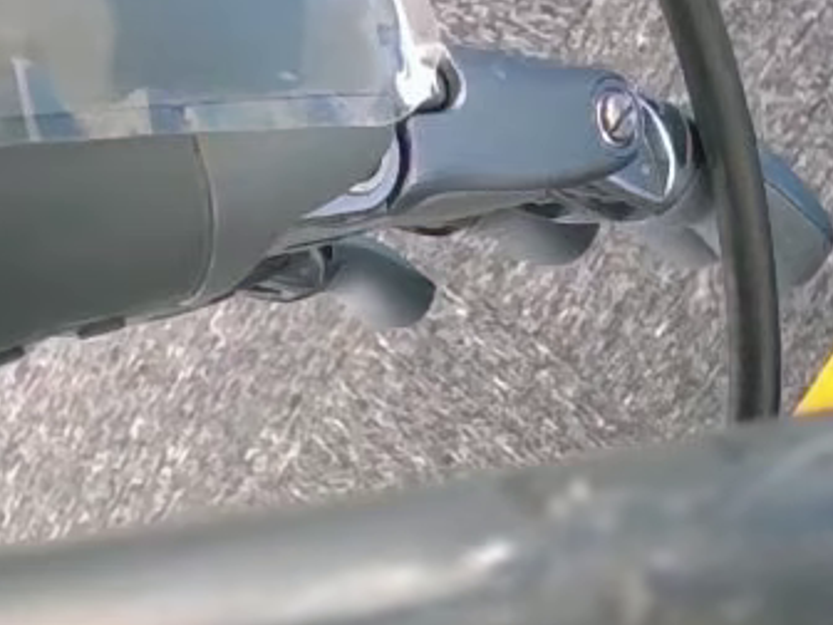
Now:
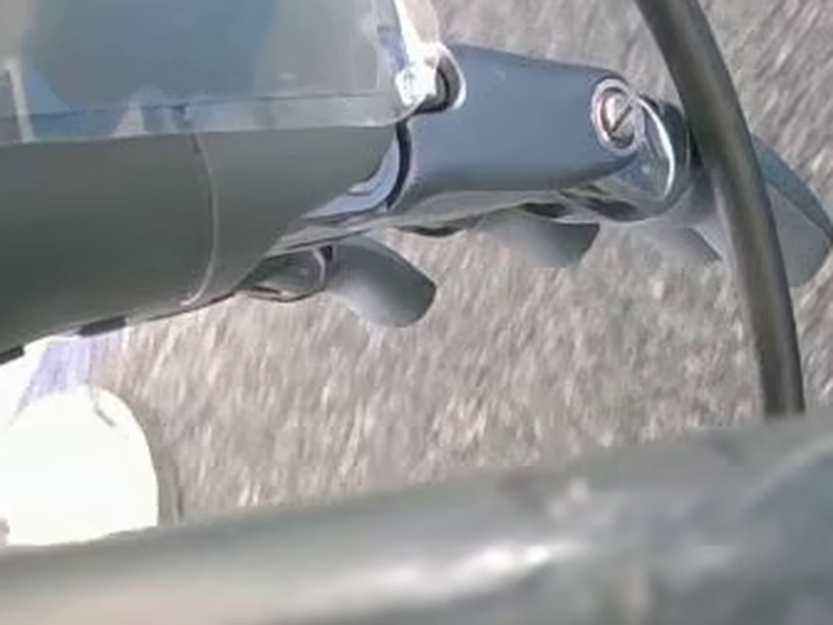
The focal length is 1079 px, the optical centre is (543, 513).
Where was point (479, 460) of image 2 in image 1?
[293, 488]
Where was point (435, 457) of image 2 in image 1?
[251, 487]
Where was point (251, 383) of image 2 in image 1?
[56, 419]
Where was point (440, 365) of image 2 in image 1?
[252, 394]
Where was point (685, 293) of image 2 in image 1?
[490, 315]
